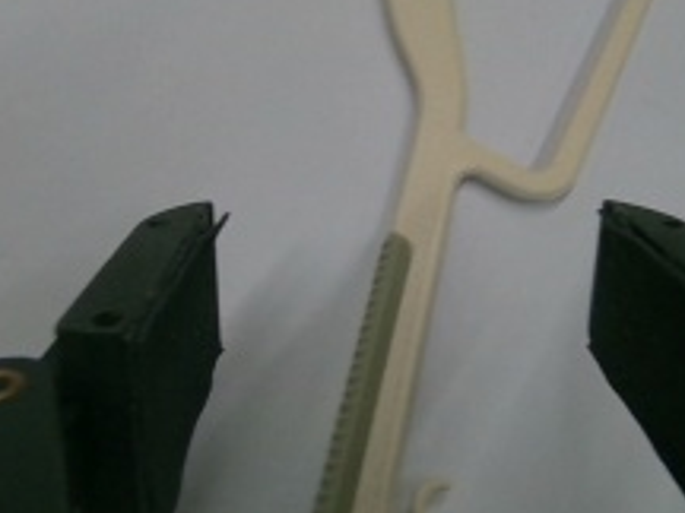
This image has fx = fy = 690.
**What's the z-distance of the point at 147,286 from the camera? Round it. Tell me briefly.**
The point at 147,286 is at a depth of 7 centimetres.

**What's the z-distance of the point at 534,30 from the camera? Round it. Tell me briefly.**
The point at 534,30 is at a depth of 17 centimetres.

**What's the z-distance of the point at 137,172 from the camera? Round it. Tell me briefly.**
The point at 137,172 is at a depth of 14 centimetres.

